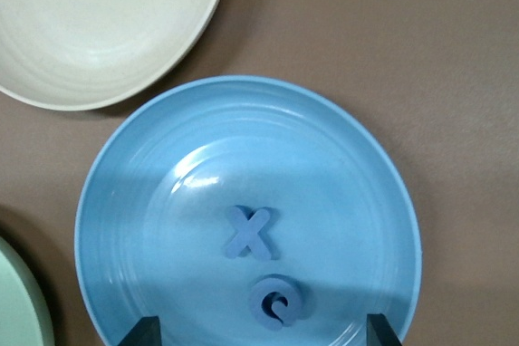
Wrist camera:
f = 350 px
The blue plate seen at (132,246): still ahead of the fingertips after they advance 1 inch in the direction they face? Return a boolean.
true
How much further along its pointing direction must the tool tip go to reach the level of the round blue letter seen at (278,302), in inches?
1.6 inches along the approach axis.
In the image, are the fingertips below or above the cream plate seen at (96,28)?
In the image, the fingertips are below the cream plate seen at (96,28).
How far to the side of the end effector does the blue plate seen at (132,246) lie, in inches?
It's 3.3 inches to the left.
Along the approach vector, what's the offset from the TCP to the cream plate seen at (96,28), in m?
About 0.071 metres, forward only.
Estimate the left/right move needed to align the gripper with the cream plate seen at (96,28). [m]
Maybe 0.107 metres to the left.
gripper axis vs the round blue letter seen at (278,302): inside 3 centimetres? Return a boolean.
true
